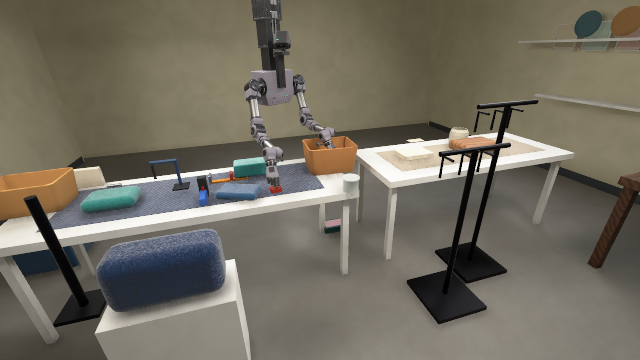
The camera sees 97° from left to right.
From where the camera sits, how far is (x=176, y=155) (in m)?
4.700

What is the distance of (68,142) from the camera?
419.0 cm

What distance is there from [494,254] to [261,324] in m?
1.886

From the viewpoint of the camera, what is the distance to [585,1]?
3.176 metres

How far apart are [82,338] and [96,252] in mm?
949

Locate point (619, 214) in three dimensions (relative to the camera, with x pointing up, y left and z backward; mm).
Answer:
(-237, -2058, -1967)

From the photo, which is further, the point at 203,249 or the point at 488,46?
the point at 488,46

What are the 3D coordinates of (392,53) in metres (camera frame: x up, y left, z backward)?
(2.414, -1.383, -5.461)

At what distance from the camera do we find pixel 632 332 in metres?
1.679

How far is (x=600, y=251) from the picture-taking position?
2106mm

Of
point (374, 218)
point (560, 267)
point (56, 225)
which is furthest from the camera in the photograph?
point (374, 218)

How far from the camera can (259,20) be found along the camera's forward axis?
2074 mm

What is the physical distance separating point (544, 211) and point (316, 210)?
7.588 feet

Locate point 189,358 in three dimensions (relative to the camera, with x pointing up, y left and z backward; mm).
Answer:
(-803, 587, -1288)

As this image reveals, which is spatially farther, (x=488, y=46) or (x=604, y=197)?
(x=488, y=46)

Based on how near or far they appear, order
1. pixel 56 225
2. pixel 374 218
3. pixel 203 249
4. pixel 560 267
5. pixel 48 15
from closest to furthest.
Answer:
1. pixel 203 249
2. pixel 56 225
3. pixel 560 267
4. pixel 374 218
5. pixel 48 15

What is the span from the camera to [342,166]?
206.4cm

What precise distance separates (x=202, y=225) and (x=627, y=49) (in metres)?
4.544

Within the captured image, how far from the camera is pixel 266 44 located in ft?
6.908

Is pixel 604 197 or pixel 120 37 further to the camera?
pixel 120 37

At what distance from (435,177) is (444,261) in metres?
0.710

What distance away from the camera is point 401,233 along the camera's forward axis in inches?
102.89

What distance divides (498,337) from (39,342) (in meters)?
2.715
